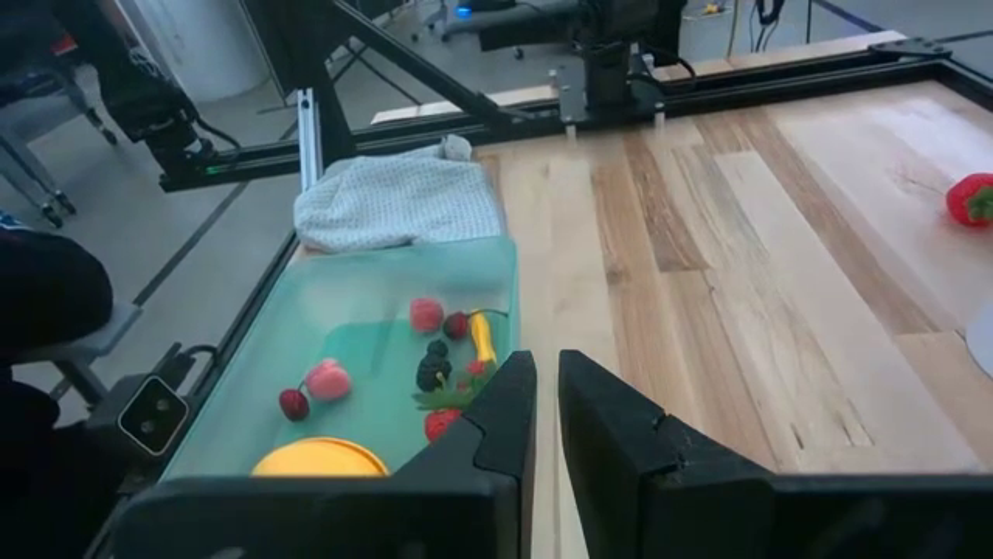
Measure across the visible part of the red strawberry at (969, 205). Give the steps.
Physical span ≈ 3.8 cm
Edges: (969, 176), (969, 225)
Apparent span = 225 - 176 = 49 px
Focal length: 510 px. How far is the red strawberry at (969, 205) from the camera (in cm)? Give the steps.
Distance from the camera = focal length × physical span / apparent span = 510 × 3.8 / 49 = 39.6 cm
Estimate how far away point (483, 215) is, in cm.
50.8
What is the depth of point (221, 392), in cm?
32.0
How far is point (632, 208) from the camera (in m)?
0.492
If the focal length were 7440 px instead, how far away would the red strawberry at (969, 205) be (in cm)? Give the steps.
Distance from the camera = focal length × physical span / apparent span = 7440 × 3.8 / 49 = 577.0 cm
